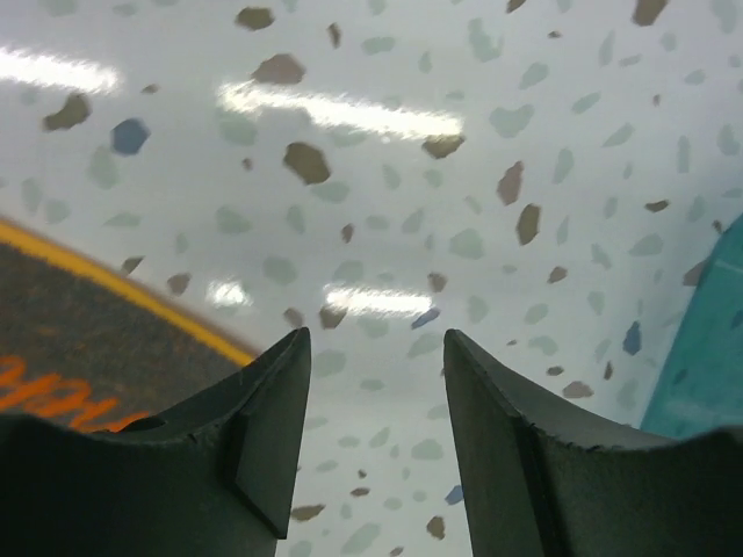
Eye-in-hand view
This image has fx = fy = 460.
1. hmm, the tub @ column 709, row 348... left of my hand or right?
right
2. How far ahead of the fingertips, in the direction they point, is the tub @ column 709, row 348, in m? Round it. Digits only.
0.06
